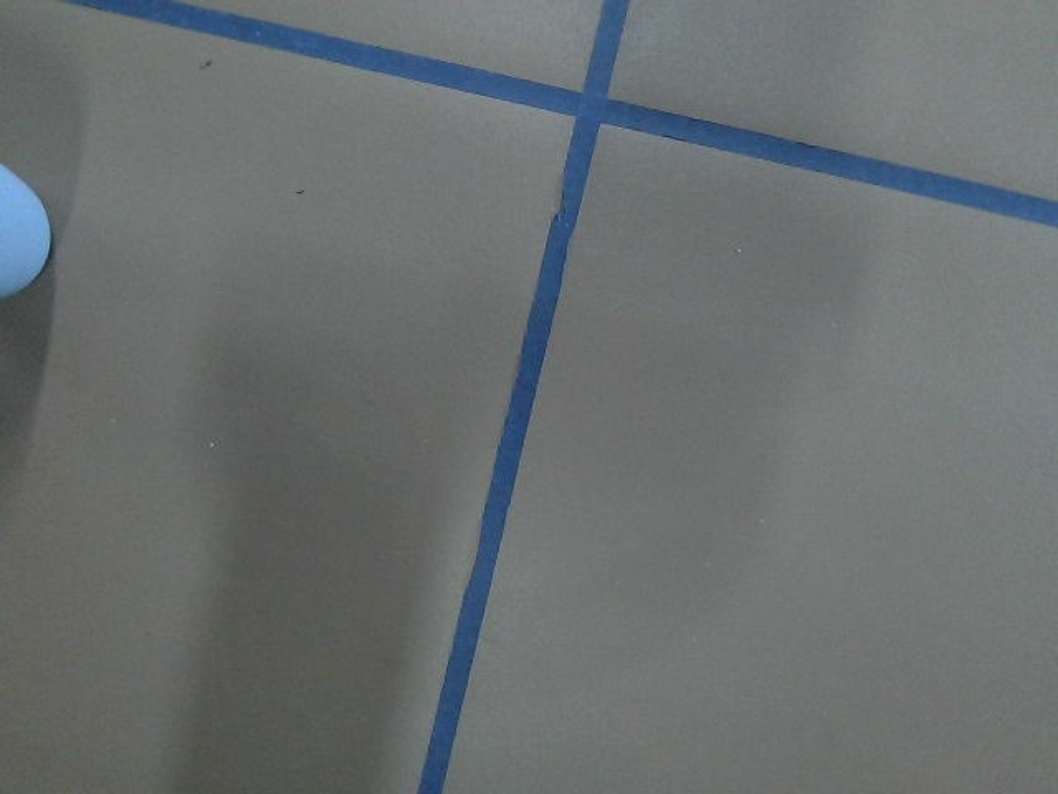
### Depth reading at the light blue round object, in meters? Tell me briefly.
Roughly 0.299 metres.

